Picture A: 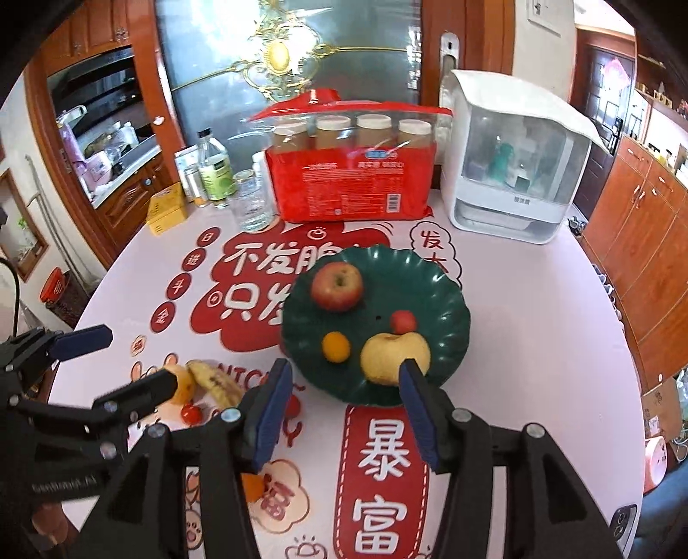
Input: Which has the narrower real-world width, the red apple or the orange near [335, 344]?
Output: orange
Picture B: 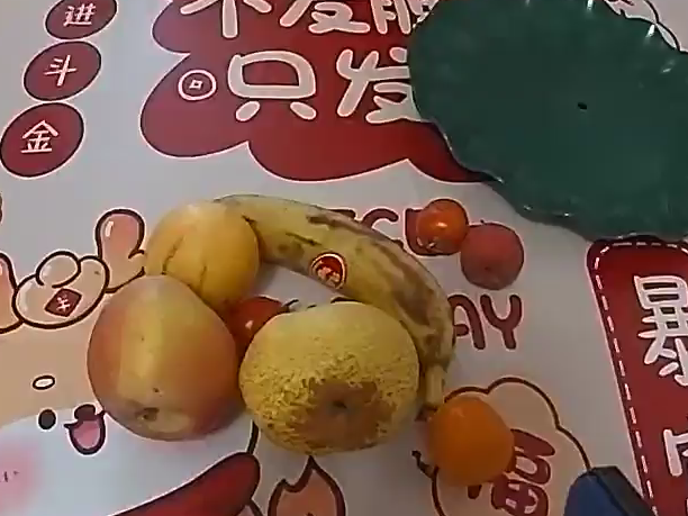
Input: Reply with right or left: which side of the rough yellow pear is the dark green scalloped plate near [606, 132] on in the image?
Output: right
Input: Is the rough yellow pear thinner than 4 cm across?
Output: No
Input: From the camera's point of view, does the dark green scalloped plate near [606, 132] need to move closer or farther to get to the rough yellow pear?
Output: closer
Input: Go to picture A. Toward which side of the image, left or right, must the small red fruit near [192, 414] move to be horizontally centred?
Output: right
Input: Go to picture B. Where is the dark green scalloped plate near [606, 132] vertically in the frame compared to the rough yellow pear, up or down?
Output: up
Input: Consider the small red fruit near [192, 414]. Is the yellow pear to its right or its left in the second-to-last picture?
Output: right
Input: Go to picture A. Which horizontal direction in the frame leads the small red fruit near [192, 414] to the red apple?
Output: right
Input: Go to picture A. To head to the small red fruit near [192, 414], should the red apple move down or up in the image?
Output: down
